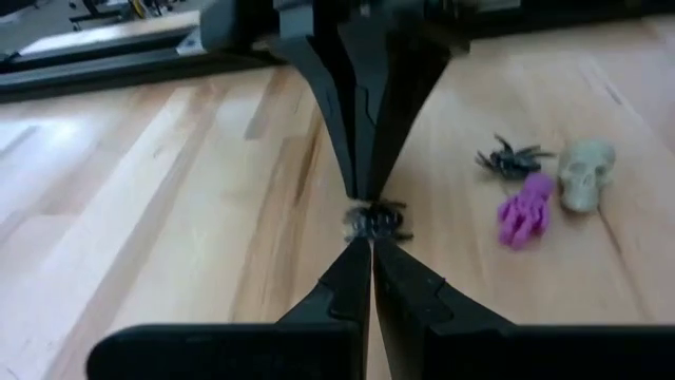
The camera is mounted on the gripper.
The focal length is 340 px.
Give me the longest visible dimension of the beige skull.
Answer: around 3.1cm
